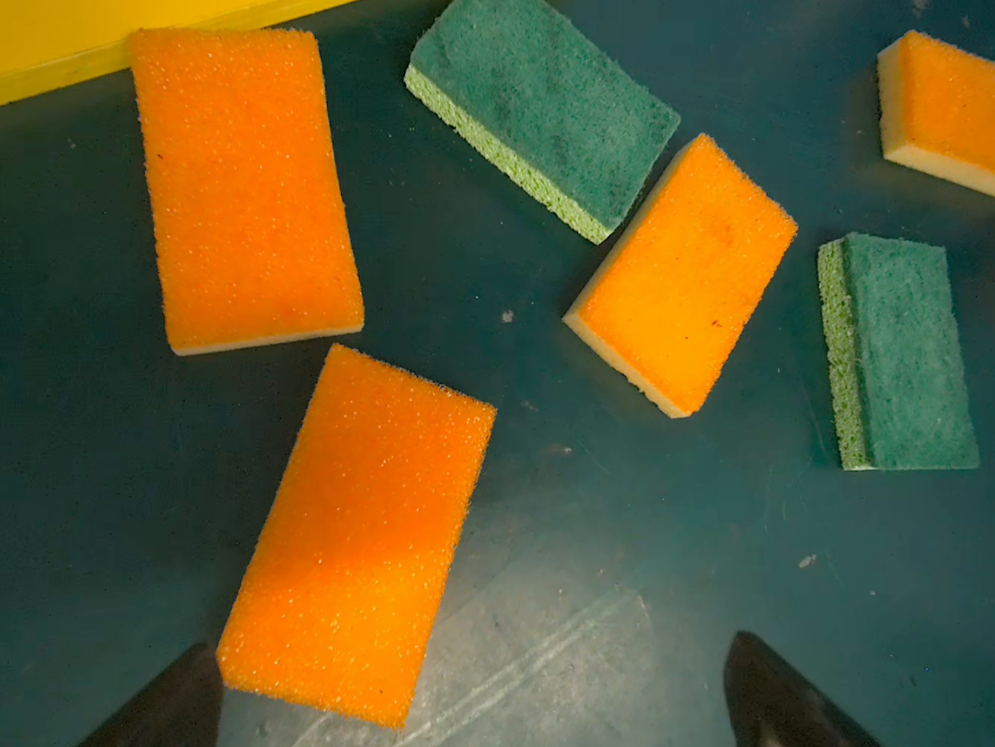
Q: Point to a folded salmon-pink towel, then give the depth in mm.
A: I'd need a view that shows the folded salmon-pink towel, and this one doesn't.
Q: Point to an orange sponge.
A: [360, 537]
